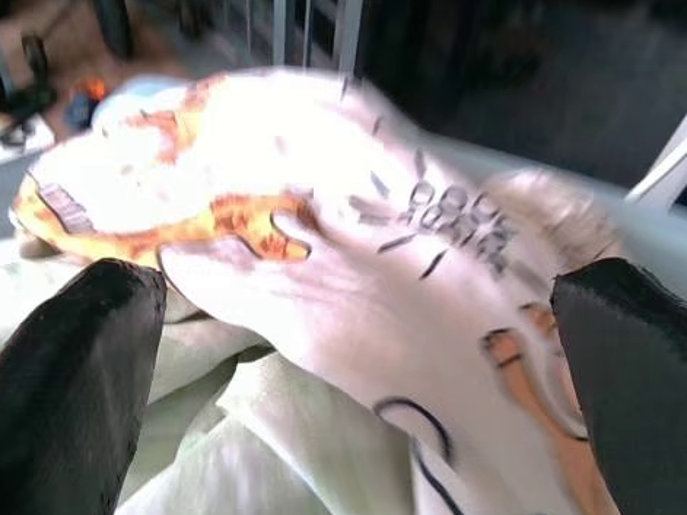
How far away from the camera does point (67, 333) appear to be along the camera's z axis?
0.225ft

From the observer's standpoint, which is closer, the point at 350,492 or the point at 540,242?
the point at 350,492

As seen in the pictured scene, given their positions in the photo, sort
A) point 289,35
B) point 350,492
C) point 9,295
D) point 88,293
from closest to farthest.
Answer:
1. point 88,293
2. point 350,492
3. point 9,295
4. point 289,35

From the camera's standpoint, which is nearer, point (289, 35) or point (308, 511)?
point (308, 511)

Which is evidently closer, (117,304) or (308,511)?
(117,304)

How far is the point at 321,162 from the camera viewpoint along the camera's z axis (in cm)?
22.9

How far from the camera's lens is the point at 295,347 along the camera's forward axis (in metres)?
0.131

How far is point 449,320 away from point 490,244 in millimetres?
47

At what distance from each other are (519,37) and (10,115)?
1.035m

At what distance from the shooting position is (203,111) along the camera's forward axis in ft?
0.864

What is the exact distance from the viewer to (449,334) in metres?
0.161

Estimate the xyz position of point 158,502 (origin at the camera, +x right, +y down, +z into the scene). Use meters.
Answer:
(-0.039, 0.051, 0.122)

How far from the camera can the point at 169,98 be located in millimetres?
290

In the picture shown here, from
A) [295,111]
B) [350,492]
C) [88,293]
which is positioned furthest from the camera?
[295,111]

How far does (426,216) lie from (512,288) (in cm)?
3.9

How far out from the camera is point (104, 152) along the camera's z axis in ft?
0.842

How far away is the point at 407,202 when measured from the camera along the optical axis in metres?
0.213

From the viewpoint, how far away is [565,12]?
2.940 ft

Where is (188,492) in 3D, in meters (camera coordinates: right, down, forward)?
(-0.033, 0.049, 0.123)

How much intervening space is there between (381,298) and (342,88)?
0.146m

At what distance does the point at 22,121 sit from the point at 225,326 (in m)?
1.293

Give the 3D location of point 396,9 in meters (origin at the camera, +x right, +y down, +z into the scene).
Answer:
(0.094, -0.445, 1.050)

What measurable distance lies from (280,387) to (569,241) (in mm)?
173
